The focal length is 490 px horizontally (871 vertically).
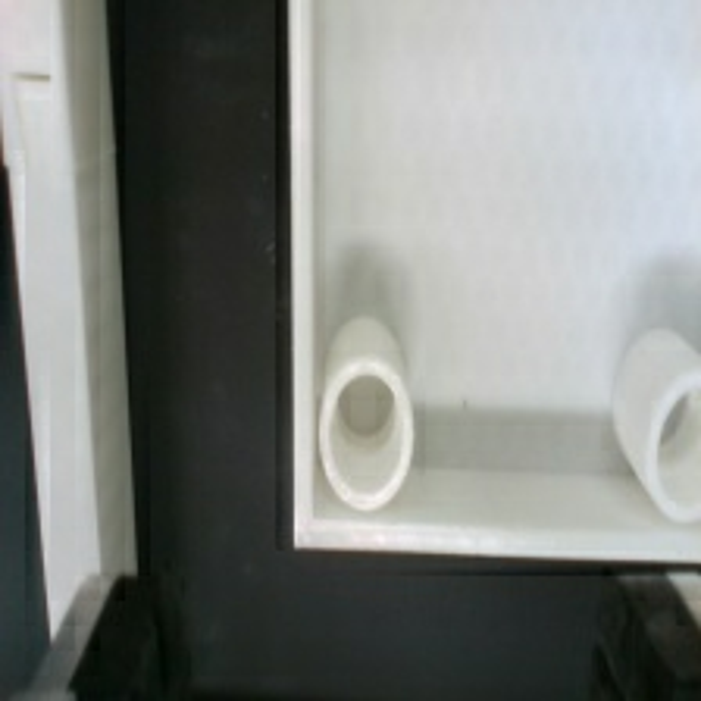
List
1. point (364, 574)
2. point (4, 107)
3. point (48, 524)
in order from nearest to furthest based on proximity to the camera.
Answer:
point (4, 107) → point (48, 524) → point (364, 574)

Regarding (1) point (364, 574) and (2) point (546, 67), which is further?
(1) point (364, 574)

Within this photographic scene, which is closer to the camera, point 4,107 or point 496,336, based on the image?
point 4,107

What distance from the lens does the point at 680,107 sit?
0.177 meters

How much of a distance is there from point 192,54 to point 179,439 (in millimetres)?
83

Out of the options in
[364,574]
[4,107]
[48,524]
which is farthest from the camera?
[364,574]

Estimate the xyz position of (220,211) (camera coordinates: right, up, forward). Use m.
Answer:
(-0.050, 0.028, 0.182)

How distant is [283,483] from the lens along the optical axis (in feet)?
0.664

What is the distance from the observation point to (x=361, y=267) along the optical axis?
0.183 metres

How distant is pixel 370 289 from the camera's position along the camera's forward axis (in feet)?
0.606

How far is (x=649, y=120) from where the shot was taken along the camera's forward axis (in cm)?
17.8

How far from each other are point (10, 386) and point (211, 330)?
0.081 metres

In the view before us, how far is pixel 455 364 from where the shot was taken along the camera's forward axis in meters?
0.190

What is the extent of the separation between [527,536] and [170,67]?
0.507ft

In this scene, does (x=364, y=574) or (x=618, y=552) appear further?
(x=364, y=574)

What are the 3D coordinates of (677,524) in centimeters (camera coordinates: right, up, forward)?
(11.5, -3.6, 17.7)

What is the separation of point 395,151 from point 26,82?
0.117 meters

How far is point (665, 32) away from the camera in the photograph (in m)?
0.172

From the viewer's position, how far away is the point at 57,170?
0.151 m

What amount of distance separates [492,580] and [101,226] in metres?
0.170

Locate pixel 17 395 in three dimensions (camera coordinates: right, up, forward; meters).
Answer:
(-0.133, -0.011, 0.195)

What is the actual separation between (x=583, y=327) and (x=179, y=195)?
0.505 feet

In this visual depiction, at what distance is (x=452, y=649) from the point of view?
21.7cm
